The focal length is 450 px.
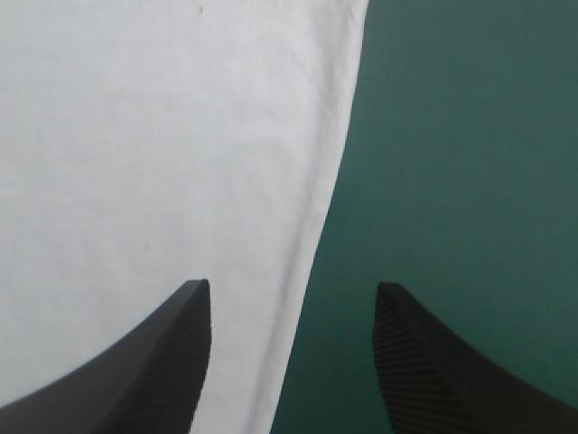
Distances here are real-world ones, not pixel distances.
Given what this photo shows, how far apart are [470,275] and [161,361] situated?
21.5cm

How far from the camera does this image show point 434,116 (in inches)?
9.56

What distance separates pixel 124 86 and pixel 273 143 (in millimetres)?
80

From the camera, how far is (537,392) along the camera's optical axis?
7.2cm

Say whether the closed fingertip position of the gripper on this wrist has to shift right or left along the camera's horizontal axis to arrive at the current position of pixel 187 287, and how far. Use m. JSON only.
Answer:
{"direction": "left", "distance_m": 0.026}

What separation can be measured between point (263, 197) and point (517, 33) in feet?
0.529

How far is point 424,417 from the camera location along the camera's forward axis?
8.4 centimetres

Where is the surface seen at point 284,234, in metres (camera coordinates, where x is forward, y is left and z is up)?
(0.240, 0.002, -0.021)

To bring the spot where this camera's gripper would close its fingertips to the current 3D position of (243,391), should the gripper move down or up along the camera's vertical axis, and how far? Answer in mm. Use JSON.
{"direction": "down", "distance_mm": 77}

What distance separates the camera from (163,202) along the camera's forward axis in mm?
232

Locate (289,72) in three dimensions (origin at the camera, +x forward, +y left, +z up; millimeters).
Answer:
(229, -1, 63)

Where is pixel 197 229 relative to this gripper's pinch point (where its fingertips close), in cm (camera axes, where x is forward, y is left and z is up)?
(11.0, 4.9, 1.5)

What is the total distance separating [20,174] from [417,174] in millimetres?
209

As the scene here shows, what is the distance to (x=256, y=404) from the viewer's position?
0.827ft

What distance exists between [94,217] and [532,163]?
23.8 cm

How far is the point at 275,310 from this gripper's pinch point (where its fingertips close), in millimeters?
127

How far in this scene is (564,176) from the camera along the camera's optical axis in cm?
25.1

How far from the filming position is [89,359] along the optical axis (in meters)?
0.241

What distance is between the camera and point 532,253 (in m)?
0.255

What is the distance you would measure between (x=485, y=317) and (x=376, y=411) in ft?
0.272

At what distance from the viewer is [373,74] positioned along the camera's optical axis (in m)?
0.237

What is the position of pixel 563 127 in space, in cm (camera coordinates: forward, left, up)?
(24.8, -15.1, 3.8)
